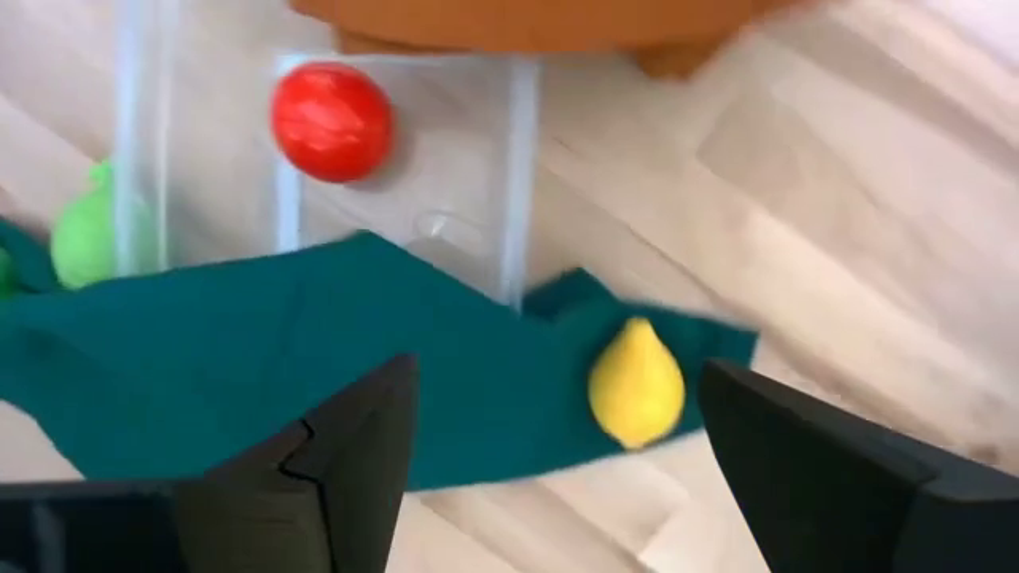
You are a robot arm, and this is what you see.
(1) Because of the red ball, which side of the frame is the risky lane, right or left?
Solution: left
(2) In the camera image, which way does the gripper travel when it goes straight from the yellow fruit seen at (634,387) over to the red ball: right or left?
Solution: left
(3) If you slide a card upward over the picture from the bottom, which of the red ball or the yellow fruit seen at (634,387) disappears later?
Solution: the red ball
